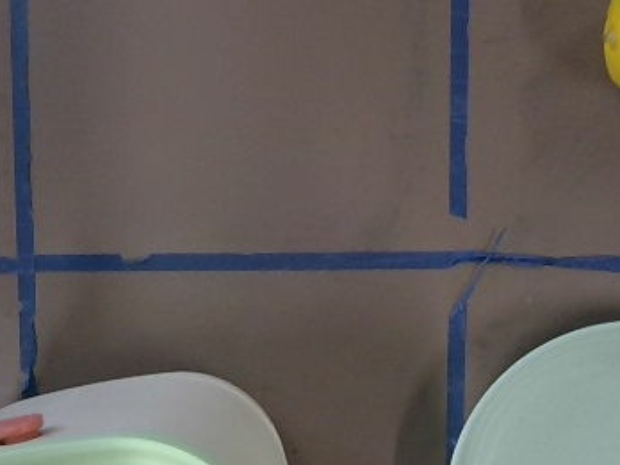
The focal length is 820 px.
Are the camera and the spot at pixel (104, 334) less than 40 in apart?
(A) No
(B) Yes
(B)

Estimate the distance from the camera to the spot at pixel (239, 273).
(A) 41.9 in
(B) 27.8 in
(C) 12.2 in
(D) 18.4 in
(D)

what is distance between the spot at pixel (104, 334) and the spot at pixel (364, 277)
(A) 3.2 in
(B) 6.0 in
(B)

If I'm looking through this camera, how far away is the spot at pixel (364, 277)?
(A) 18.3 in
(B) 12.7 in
(A)

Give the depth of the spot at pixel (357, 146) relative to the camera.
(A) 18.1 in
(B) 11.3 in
(A)

